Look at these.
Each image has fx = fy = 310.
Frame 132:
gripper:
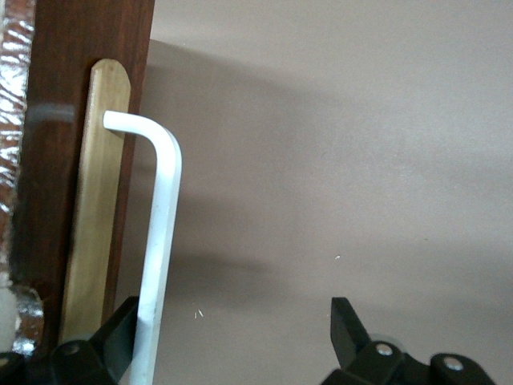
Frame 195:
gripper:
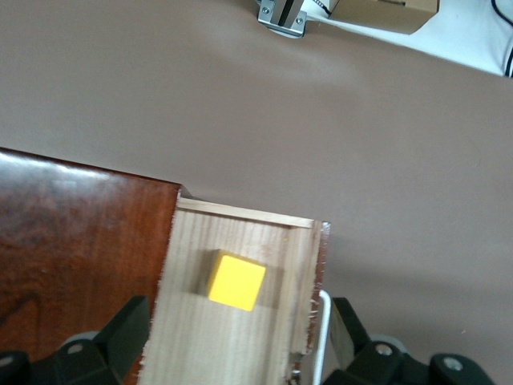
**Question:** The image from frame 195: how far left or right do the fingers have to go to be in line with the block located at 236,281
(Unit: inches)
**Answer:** left: 0.5 in

